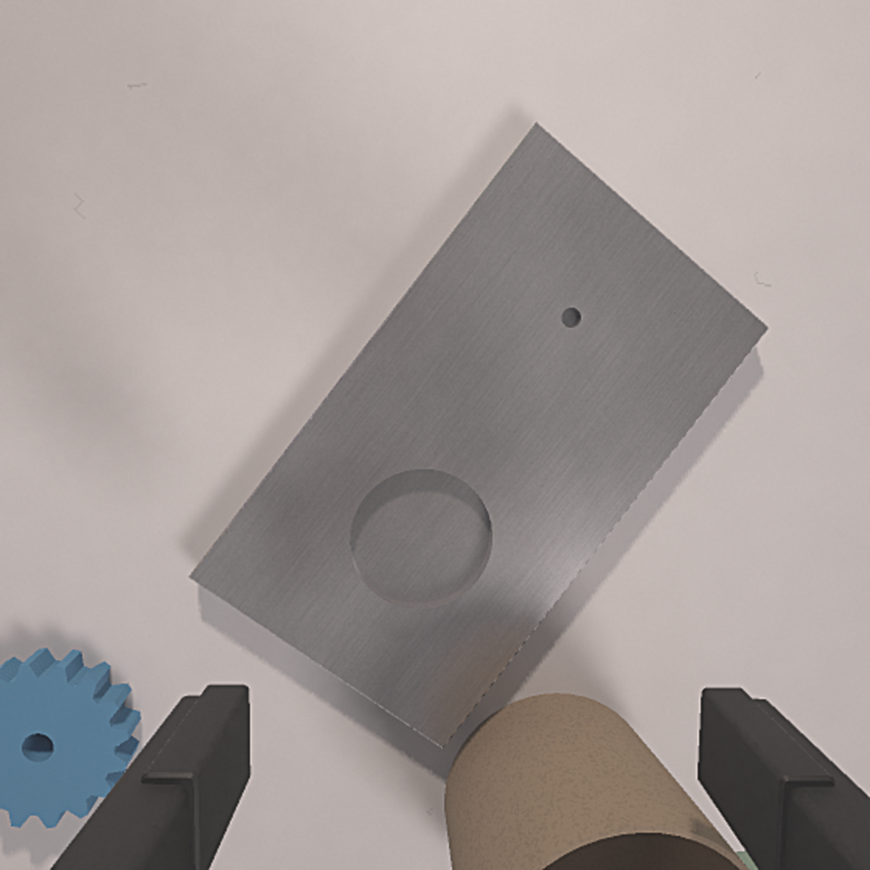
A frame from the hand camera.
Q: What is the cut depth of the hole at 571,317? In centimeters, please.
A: 0.4
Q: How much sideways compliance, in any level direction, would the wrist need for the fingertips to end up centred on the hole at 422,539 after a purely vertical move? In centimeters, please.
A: 2.3
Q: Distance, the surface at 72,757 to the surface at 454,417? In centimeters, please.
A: 13.9
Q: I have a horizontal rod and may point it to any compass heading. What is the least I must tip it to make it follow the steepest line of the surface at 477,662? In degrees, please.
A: 0
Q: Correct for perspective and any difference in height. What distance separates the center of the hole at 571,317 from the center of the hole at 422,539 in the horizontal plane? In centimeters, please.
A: 7.4
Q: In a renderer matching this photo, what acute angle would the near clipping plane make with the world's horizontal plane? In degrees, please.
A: 9
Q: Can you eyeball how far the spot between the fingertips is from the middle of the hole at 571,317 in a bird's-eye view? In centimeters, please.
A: 9.2
